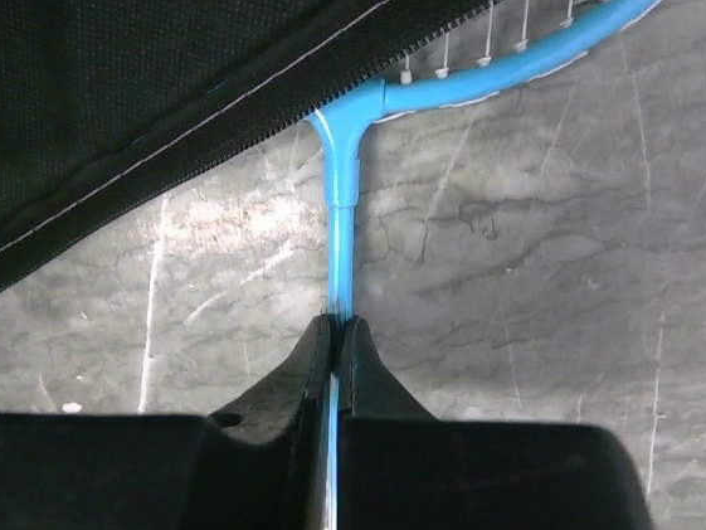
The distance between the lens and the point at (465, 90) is 113 mm.
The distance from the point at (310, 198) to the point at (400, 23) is 52 mm.
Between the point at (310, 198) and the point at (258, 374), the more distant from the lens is the point at (258, 374).
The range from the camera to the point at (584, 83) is 120 mm.
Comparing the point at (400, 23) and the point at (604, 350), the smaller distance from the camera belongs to the point at (400, 23).
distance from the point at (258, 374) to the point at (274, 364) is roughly 7 mm
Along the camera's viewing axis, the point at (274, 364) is 162 mm out.
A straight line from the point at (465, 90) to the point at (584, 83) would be 32 mm long.
